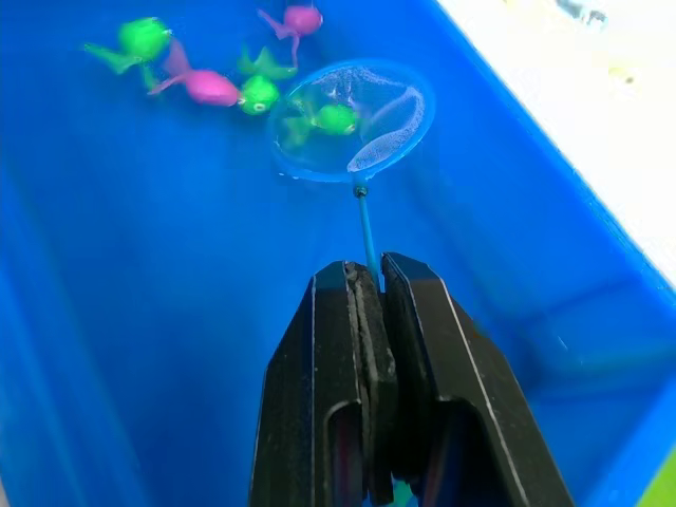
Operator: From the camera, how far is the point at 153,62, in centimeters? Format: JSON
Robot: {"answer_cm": 20.4}
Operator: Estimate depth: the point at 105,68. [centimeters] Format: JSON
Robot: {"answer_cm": 19.6}
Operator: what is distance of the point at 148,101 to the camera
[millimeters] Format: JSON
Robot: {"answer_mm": 198}
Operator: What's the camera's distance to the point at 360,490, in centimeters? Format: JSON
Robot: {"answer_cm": 5.8}
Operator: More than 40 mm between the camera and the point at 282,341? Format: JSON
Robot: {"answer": true}
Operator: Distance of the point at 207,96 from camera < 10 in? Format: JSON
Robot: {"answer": true}
